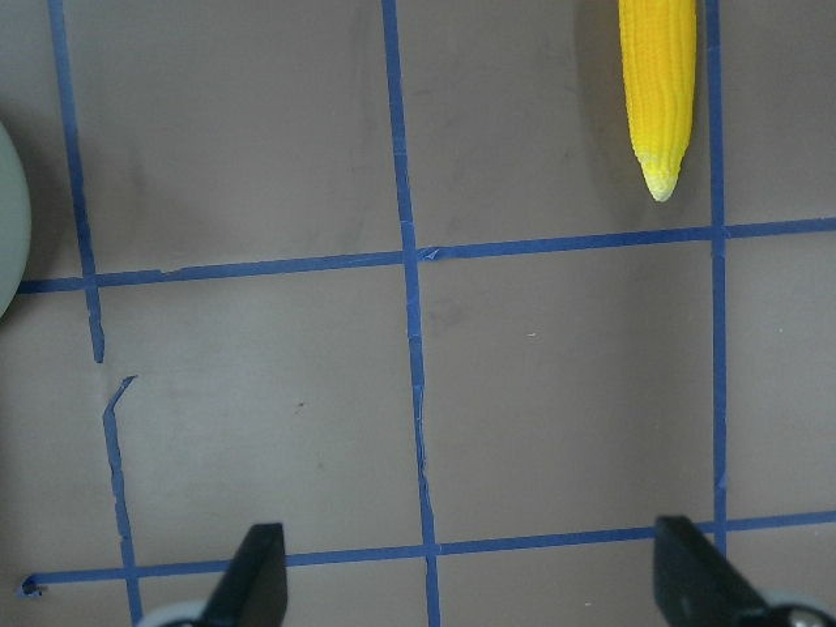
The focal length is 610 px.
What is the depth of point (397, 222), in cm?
46.0
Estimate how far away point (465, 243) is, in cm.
46.3
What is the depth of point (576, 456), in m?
0.487
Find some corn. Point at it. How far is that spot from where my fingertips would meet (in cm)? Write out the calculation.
Where the fingertips would meet: pixel (465, 534), depth: about 16.0 cm
Corn: pixel (657, 92), depth: about 40.9 cm
Forward = object depth - fingertip depth = 40.9 - 16.0 = 24.9 cm
Right of the fingertips: about 14.8 cm
Down from the fingertips: about -20.9 cm
Straight-line distance = sqrt(forward^2 + right^2 + down^2) = sqrt(24.9^2 + 14.8^2 + (-20.9)^2) = 35.7 cm
